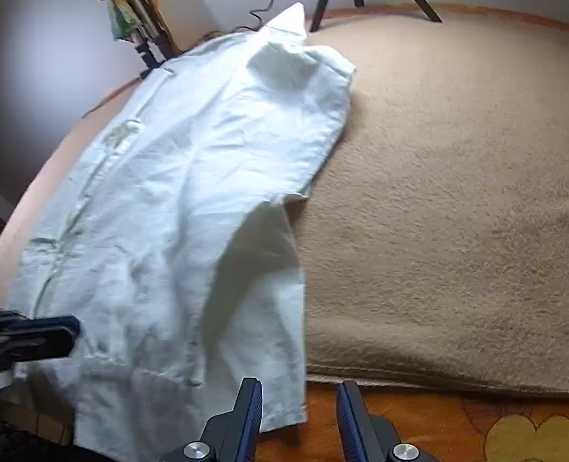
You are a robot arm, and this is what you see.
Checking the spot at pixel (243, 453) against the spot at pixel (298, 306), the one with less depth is the spot at pixel (243, 453).
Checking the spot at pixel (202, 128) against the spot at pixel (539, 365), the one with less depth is the spot at pixel (539, 365).
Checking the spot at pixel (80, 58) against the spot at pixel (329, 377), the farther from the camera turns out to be the spot at pixel (80, 58).
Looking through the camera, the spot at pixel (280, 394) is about 122 mm away.
